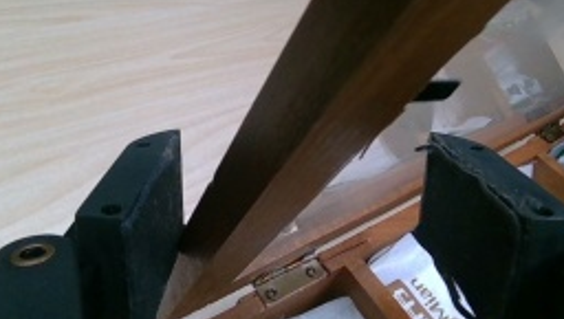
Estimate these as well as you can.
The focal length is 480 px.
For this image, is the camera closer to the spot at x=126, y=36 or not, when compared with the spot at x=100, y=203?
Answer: No
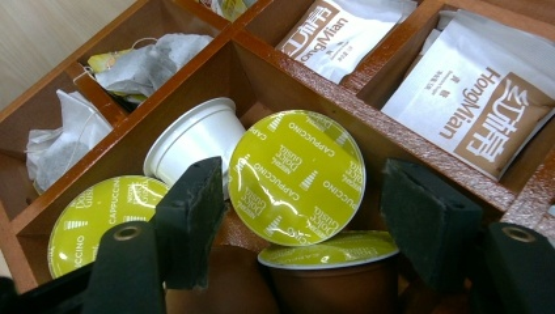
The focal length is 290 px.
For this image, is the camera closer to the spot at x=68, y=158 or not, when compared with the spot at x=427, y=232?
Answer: No
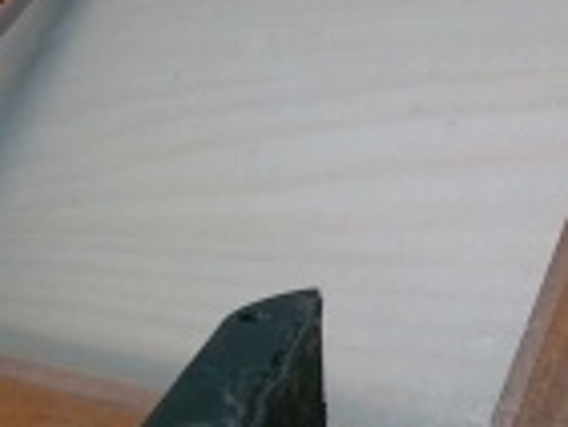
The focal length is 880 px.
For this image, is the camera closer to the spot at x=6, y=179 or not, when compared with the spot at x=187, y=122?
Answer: No
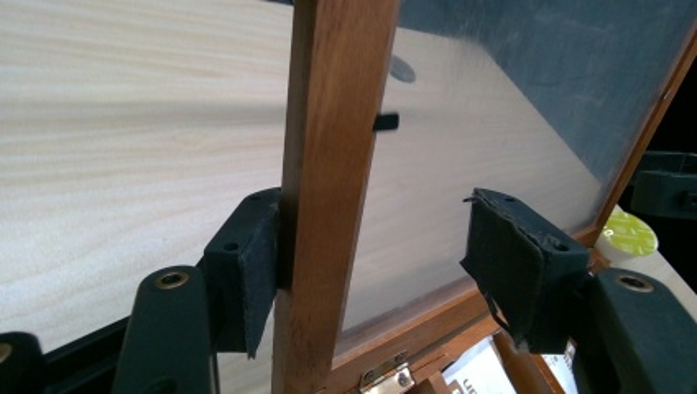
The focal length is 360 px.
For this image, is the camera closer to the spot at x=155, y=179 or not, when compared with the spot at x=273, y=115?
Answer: Yes
